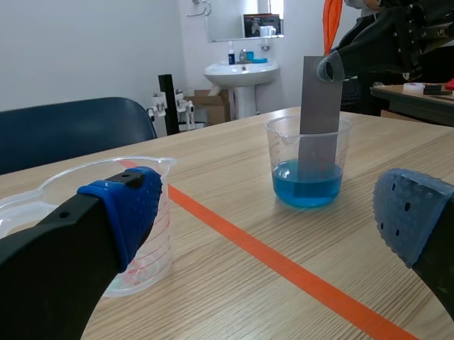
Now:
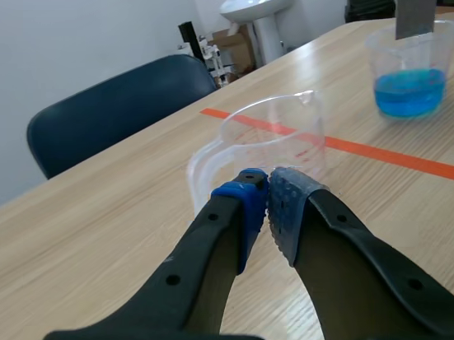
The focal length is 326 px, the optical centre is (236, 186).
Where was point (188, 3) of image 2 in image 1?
[177, 59]
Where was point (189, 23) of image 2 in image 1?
[169, 76]
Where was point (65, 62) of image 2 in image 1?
[37, 83]
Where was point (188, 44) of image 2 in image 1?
[164, 93]
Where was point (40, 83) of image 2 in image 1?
[4, 97]
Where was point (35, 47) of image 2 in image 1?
[9, 62]
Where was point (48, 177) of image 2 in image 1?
out of view
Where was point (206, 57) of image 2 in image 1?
[179, 110]
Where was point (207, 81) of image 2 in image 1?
[145, 130]
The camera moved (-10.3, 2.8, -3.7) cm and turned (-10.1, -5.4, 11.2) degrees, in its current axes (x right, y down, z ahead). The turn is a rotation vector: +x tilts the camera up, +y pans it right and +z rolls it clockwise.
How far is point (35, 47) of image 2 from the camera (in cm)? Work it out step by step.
Match in image 1: (9, 62)
Lens distortion: small
Without the rotation = (9, 62) rotated by (10.1, 5.4, -11.2) degrees = (13, 48)
Parallax in x = 13 − 35 = -22 px
Pixels from centre = 13 − 236 = -223 px
Depth = (focal length × move right − pixels from centre × move ahead) / parallax = (326 × (-10.3) − (-223) × (-3.7)) / (-22) = (-3357.8 − 825.1) / (-22) = -4182.9 / (-22) = 190.1 cm
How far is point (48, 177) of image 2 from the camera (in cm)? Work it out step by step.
Match in image 1: out of view, so can't triangulate
Depth by eye ≈ 63.0 cm
